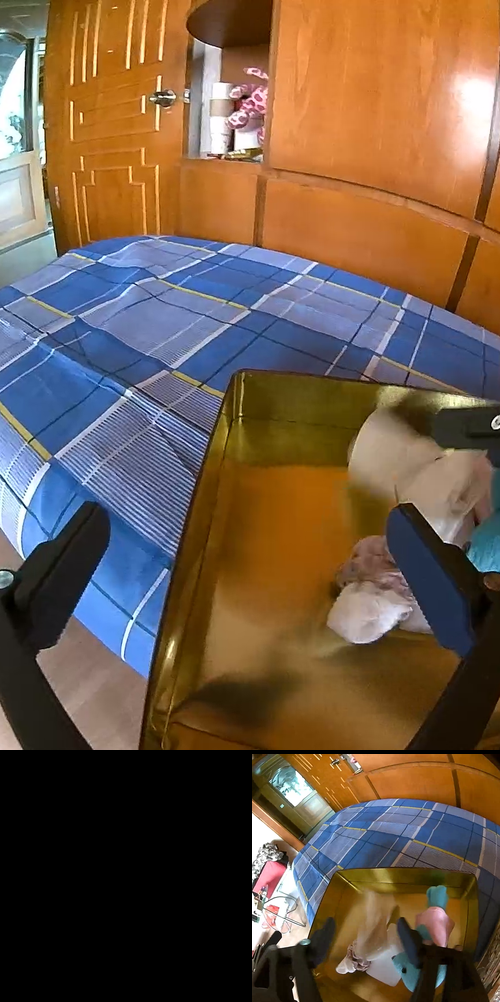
the blue plush toy near column 406, row 971 depth estimate:
9.9 centimeters
the frilly scrunchie near column 357, row 958 depth (from camera):
14.4 centimeters
lens-to-spot at column 288, row 889 distance:
115.4 centimeters
sensor-to-spot at column 313, row 849 distance:
52.0 centimeters
the tray near column 406, row 876 or the spot at column 275, row 901 farther away:
The spot at column 275, row 901
camera depth of the spot at column 314, row 825:
283.1 centimeters
closest between the spot at column 362, row 902 and the spot at column 461, row 916:
The spot at column 461, row 916
